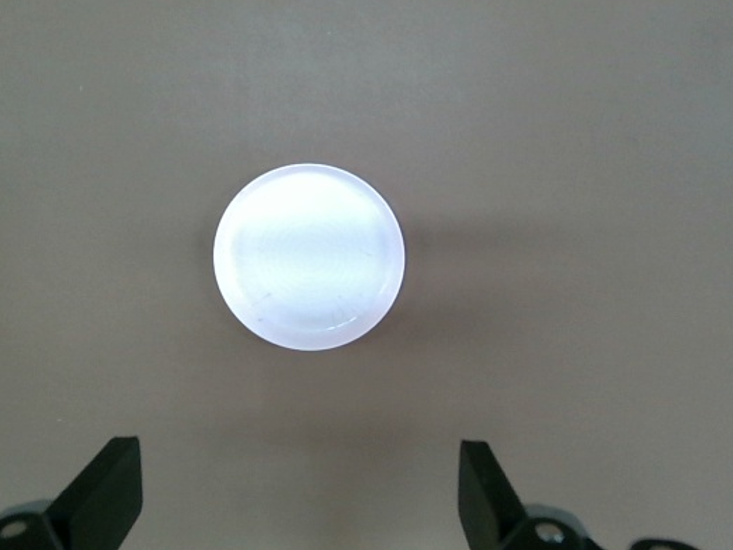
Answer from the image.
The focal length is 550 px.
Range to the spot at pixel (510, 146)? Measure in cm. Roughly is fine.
About 52 centimeters from the camera.

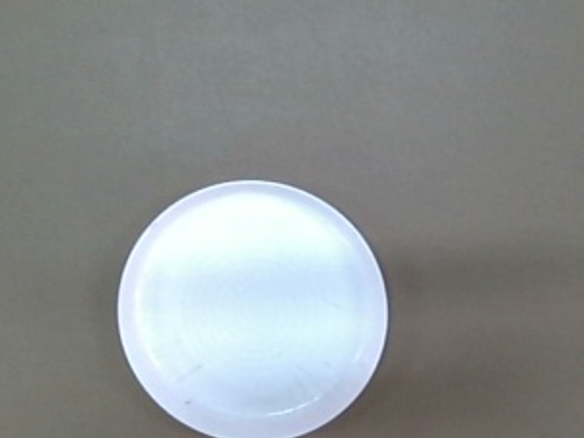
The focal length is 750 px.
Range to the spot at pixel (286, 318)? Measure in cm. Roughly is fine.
About 53 centimeters from the camera.

